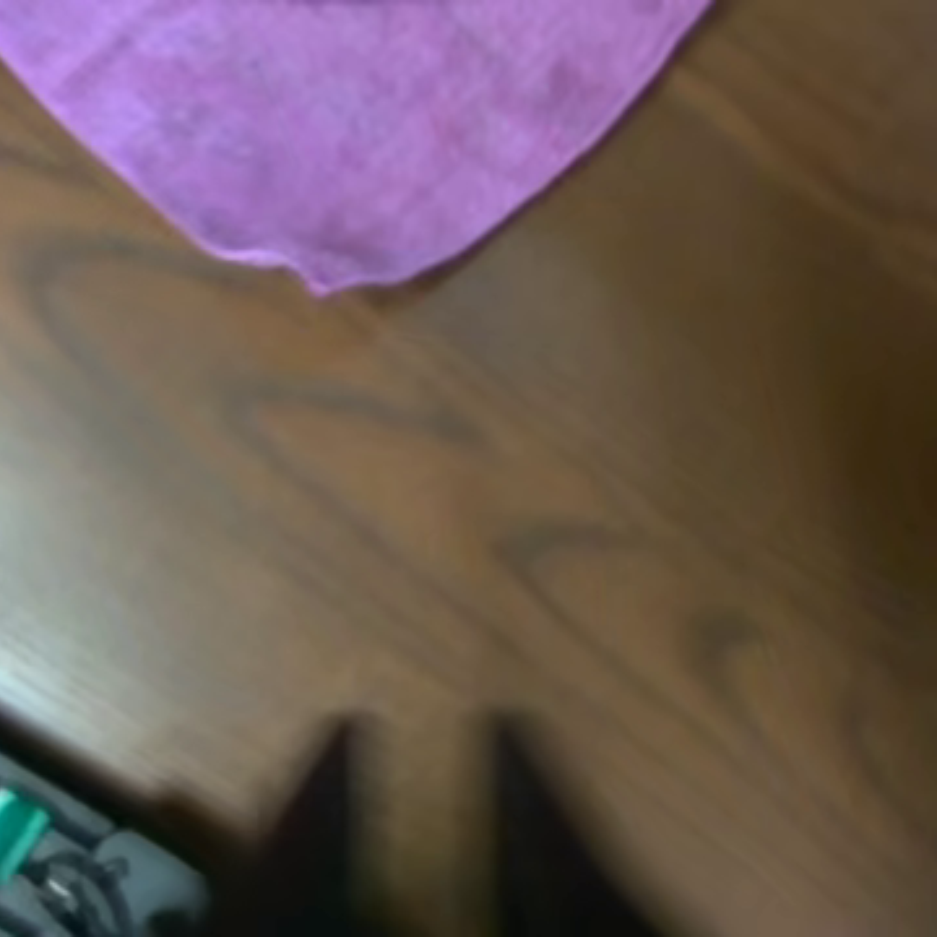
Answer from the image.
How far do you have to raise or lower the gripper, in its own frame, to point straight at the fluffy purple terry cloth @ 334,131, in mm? 51 mm up
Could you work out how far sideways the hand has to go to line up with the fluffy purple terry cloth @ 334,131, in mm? 38 mm left
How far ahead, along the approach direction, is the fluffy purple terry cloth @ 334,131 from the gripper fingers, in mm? About 319 mm
